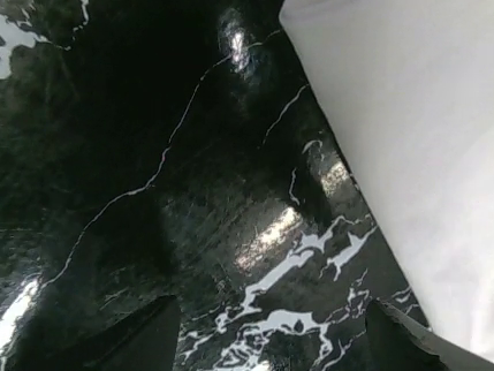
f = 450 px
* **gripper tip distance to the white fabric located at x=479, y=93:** 9.3 cm
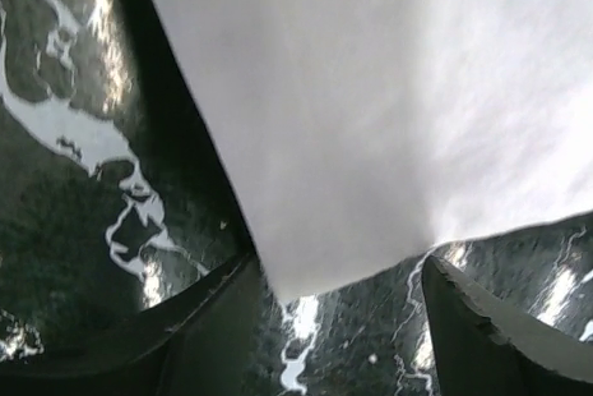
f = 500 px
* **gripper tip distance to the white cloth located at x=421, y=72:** 6.2 cm
